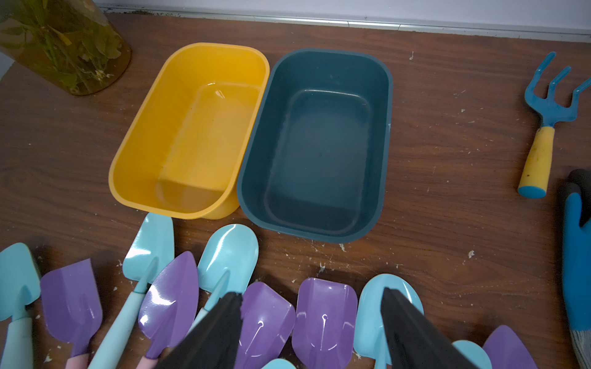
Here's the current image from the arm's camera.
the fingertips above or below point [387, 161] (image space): Below.
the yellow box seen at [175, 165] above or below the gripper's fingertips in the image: Above.
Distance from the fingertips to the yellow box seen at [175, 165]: 32.9 centimetres.
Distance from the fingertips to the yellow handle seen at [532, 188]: 34.2 centimetres.
